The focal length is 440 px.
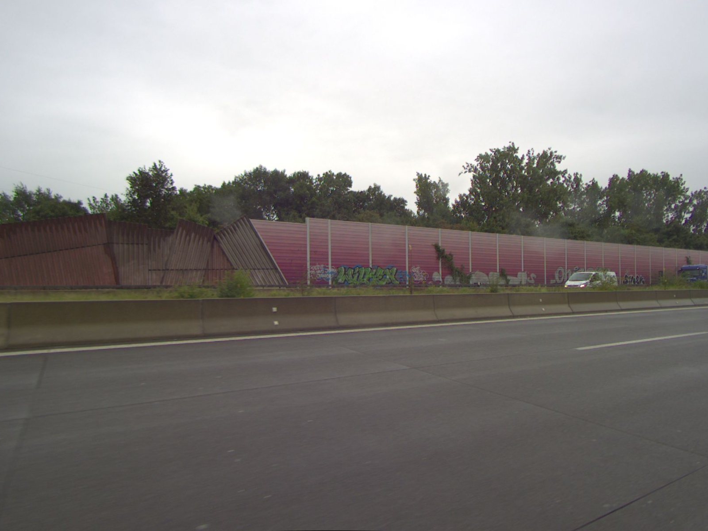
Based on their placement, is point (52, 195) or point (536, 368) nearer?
point (536, 368)

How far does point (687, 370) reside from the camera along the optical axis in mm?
7084

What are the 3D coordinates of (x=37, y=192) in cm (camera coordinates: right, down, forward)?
(-4902, -1090, 6511)

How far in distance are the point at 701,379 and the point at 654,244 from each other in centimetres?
7100

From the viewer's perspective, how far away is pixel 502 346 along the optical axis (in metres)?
8.90

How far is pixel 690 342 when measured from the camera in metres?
9.91

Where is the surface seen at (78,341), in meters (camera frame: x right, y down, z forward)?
(-5.29, 1.41, 8.10)

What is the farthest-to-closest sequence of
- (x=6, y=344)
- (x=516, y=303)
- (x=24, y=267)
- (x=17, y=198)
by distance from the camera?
(x=17, y=198) > (x=24, y=267) > (x=516, y=303) > (x=6, y=344)

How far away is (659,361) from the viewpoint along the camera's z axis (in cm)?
768

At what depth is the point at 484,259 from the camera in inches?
1801

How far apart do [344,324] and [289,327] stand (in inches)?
62.6

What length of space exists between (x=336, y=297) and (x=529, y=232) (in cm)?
5099

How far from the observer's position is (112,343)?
7925 millimetres

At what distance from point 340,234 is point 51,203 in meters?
42.7

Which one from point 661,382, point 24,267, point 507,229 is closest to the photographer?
point 661,382

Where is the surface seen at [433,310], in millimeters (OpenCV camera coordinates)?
(2429, 1323, 13493)

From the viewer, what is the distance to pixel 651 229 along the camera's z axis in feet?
266

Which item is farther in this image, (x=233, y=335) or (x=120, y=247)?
(x=120, y=247)

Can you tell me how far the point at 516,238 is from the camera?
48.6 meters

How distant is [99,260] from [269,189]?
145ft

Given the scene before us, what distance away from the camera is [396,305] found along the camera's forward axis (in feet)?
41.9

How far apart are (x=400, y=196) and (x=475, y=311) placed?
60819mm

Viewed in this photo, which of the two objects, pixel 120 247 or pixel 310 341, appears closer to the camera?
pixel 310 341
